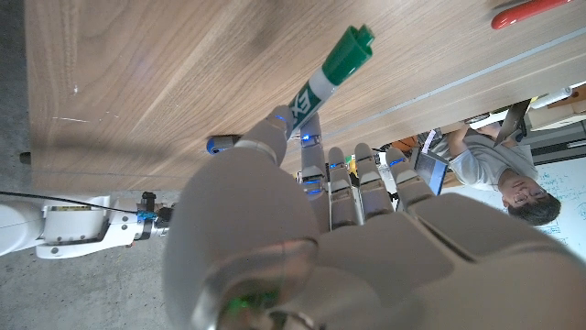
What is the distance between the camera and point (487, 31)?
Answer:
249 millimetres.
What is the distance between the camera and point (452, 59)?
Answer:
290 millimetres.
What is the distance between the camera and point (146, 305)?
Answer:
739 millimetres.
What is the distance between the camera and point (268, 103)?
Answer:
329 millimetres.
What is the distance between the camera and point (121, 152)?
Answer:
430 millimetres.
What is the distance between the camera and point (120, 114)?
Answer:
299 millimetres.
